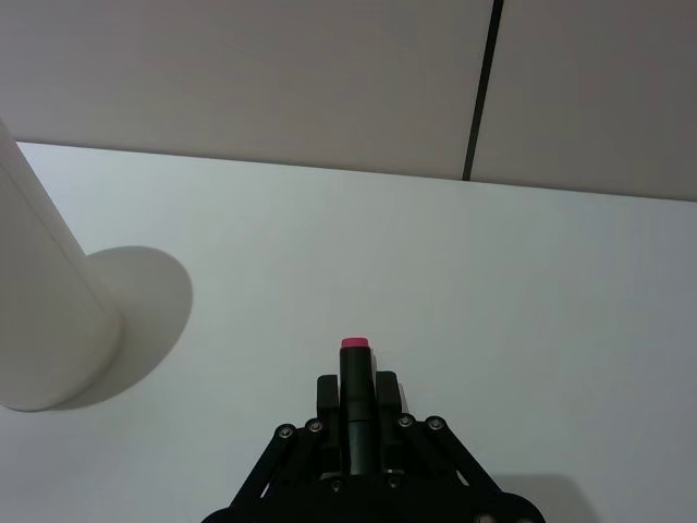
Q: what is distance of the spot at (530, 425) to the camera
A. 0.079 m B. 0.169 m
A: B
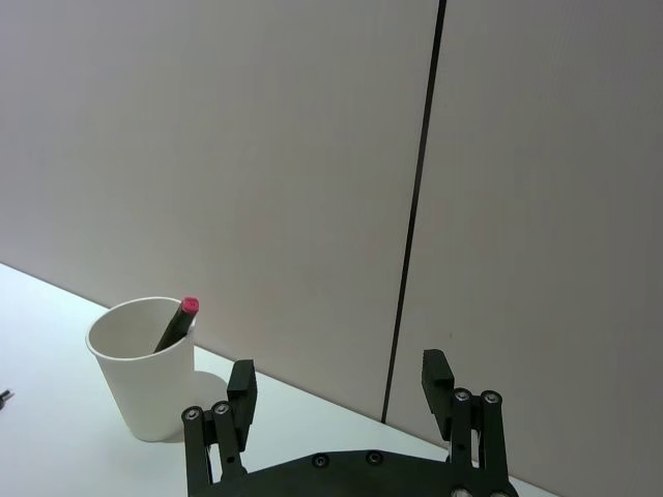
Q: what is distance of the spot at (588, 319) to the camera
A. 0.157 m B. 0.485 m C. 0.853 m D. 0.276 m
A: D
